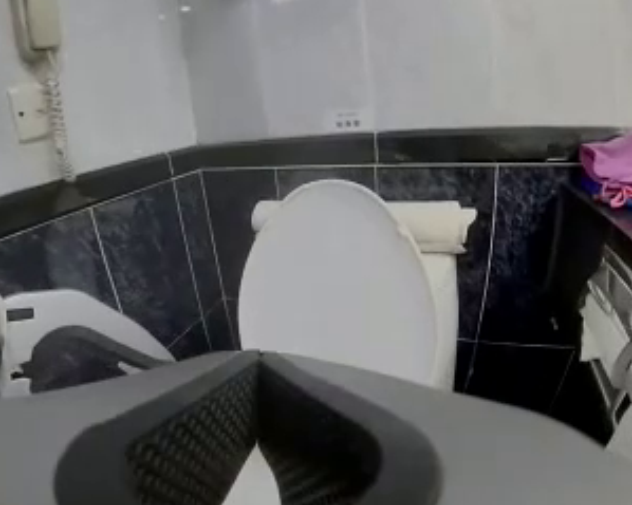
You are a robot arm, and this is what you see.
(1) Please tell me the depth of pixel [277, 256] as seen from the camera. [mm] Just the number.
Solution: 547
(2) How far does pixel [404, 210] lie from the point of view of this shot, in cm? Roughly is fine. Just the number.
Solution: 60
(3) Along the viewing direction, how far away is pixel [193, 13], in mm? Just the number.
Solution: 590
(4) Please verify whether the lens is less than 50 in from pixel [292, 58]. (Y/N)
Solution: Y
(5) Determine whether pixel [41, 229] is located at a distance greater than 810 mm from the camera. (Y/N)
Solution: N
